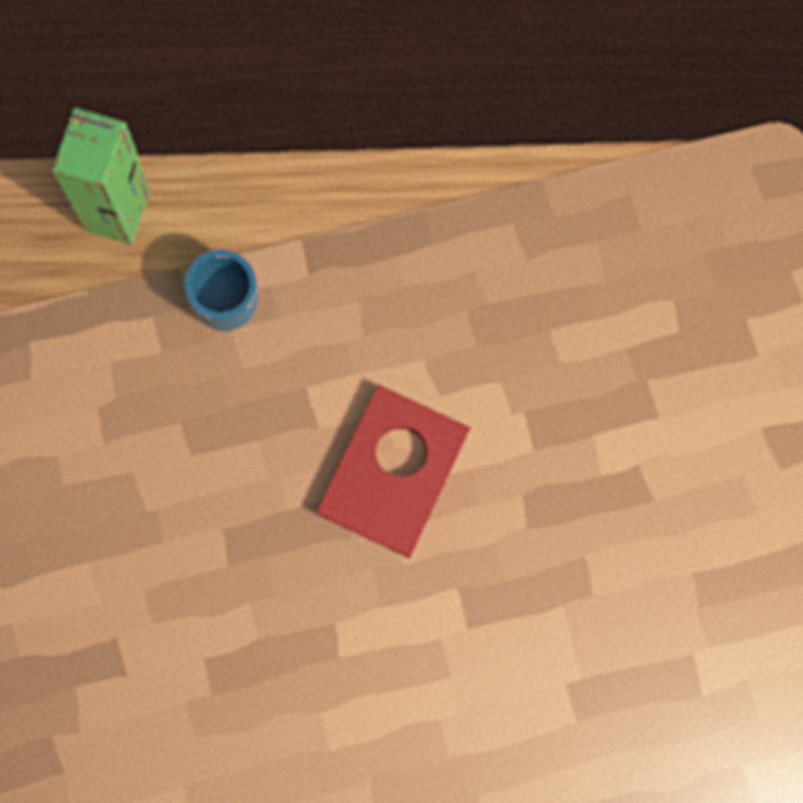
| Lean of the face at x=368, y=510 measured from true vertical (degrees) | 90° |
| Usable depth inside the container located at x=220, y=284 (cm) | 2.4 centimetres |
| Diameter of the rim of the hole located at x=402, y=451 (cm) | 2.7 centimetres |
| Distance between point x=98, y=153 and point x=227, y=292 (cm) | 10.4 centimetres |
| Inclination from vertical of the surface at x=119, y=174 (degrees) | 1° |
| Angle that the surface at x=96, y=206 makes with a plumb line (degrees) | 0° |
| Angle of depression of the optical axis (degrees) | 77° |
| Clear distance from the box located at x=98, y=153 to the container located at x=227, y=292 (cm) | 4.1 centimetres |
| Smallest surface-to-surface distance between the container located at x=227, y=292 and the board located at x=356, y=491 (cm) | 7.6 centimetres |
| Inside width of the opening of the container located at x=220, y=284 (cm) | 3.0 centimetres |
